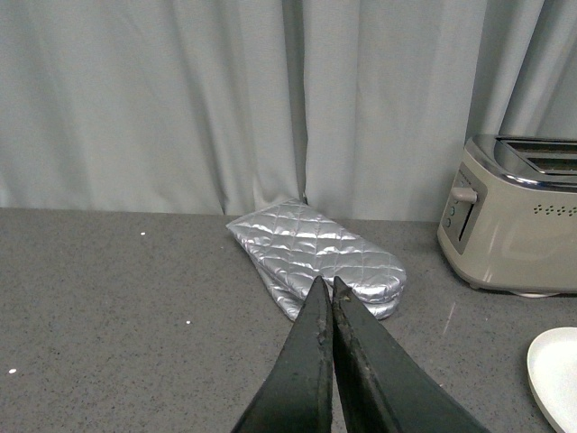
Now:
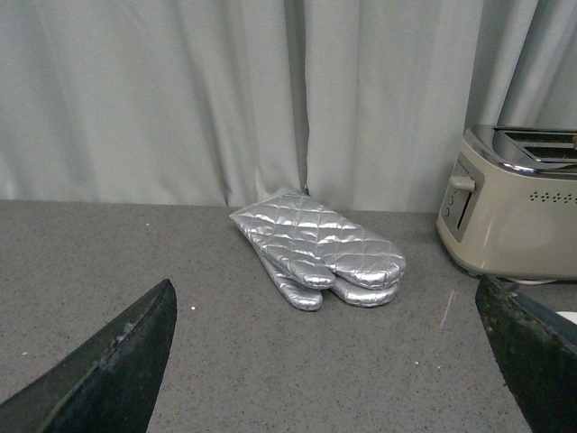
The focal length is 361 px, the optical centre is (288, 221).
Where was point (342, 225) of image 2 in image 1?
[341, 236]
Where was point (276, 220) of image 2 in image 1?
[273, 230]
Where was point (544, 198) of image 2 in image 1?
[549, 211]
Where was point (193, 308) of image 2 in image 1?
[188, 322]
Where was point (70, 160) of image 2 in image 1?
[64, 167]
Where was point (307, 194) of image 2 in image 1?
[306, 203]
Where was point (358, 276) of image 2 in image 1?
[357, 290]
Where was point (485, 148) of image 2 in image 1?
[487, 159]
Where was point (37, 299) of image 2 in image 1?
[27, 313]
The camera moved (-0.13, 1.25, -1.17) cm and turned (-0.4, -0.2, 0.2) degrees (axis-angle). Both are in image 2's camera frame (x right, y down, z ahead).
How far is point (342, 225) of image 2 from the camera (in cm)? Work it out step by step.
In image 1: (341, 236)
Lens distortion: small
Corrected for the turn = (341, 236) rotated by (0.4, 0.2, -0.2) degrees = (342, 233)
Parallax in y = 233 - 225 = 8 px, too small to triangulate
Depth ≈ 57.6 cm
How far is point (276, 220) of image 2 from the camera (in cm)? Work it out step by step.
In image 1: (273, 230)
Lens distortion: small
Corrected for the turn = (273, 230) rotated by (0.4, 0.2, -0.2) degrees = (274, 228)
Parallax in y = 228 - 220 = 8 px, too small to triangulate
Depth ≈ 59.1 cm
